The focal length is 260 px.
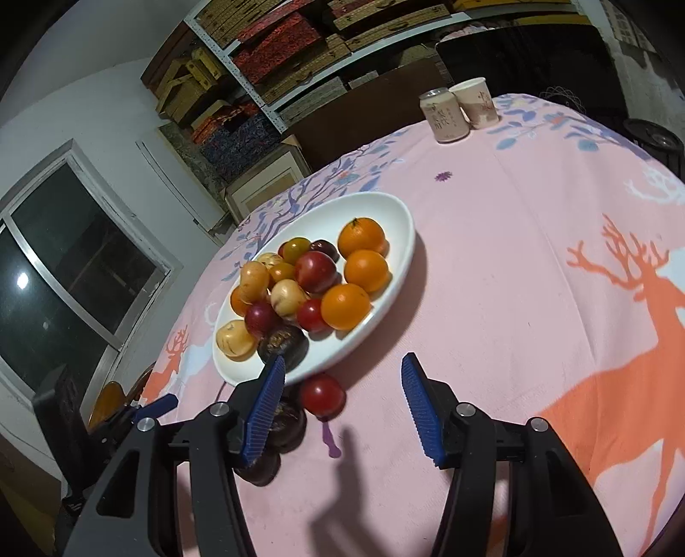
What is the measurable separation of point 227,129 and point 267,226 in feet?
4.430

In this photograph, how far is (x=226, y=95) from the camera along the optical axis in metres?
1.322

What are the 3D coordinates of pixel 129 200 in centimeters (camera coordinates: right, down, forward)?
(-120.2, -51.2, 104.4)

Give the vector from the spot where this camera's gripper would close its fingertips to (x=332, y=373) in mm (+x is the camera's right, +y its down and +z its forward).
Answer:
(-10, 27, 71)

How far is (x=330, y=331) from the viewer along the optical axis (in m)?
0.221

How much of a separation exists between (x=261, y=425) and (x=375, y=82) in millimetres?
1371

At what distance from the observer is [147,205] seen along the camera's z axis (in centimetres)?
113.9

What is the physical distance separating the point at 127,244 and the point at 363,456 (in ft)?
5.453

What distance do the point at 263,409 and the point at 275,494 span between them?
0.408 feet

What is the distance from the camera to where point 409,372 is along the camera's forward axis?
0.360ft

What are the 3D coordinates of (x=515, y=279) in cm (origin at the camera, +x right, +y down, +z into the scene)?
(12.1, -0.9, 15.8)

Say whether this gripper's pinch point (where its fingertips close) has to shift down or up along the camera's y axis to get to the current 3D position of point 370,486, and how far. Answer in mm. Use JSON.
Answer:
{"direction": "down", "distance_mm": 78}

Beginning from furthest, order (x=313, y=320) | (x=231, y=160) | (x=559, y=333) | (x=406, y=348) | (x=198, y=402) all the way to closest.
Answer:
(x=231, y=160) → (x=198, y=402) → (x=313, y=320) → (x=406, y=348) → (x=559, y=333)

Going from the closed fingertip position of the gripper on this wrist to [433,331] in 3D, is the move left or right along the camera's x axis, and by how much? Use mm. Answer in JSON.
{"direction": "right", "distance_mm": 61}

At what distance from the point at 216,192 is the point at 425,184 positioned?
1670mm

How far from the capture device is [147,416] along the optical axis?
19.5cm

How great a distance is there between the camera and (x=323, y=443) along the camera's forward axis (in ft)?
0.532

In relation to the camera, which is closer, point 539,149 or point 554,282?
point 554,282

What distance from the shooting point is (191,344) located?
1.203 feet

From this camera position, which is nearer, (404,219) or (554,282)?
(554,282)

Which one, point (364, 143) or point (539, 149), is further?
point (364, 143)

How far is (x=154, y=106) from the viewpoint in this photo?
1110 millimetres

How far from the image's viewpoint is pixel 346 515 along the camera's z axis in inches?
4.58

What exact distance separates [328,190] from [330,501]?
0.495m

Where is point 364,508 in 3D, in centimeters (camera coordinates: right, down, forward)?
(1.2, 12.6, 11.5)

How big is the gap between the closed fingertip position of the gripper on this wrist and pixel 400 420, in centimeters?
5.6

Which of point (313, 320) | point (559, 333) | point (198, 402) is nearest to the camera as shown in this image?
point (559, 333)
